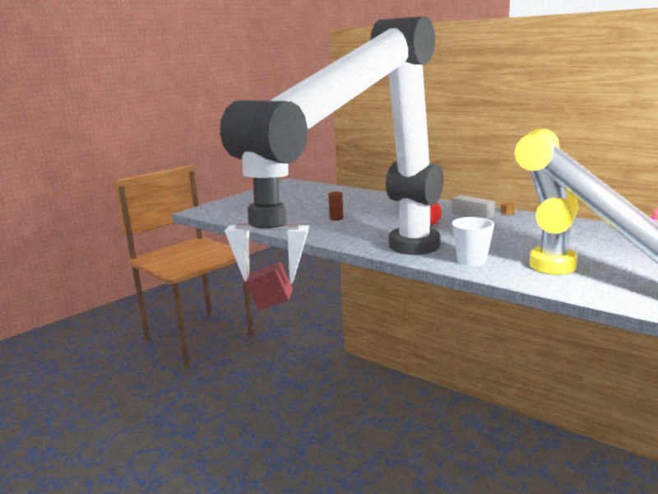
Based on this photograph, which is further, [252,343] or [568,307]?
[252,343]

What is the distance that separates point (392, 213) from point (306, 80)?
76.7 cm

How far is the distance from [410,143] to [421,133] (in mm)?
33

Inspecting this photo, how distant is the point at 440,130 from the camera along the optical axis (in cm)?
210.3

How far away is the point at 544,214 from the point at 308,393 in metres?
1.535

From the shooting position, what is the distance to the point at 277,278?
956 mm

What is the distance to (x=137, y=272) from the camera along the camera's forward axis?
2.814 metres

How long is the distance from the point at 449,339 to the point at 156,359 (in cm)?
140.8

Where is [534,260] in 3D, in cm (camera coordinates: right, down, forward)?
(44.3, 2.9, 123.3)

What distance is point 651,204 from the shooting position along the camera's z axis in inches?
68.52

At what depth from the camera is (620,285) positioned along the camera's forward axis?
114.8 cm

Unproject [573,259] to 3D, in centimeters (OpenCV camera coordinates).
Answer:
(51.6, 2.7, 120.5)

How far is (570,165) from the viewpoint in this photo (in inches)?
44.45

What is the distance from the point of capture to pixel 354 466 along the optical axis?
201.1 cm

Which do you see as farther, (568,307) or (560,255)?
(560,255)

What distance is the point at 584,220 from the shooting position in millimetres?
1551

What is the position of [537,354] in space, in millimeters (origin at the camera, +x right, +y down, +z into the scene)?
(776, 400, 2126)

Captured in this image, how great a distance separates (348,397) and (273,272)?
1575mm

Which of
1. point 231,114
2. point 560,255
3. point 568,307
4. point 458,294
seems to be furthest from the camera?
point 458,294

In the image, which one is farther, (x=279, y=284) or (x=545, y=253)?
(x=545, y=253)

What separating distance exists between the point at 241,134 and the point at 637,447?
1859 mm

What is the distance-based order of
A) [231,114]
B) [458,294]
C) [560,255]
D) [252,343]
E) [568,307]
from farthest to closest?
[252,343] > [458,294] > [560,255] > [568,307] > [231,114]

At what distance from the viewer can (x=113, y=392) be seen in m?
2.522
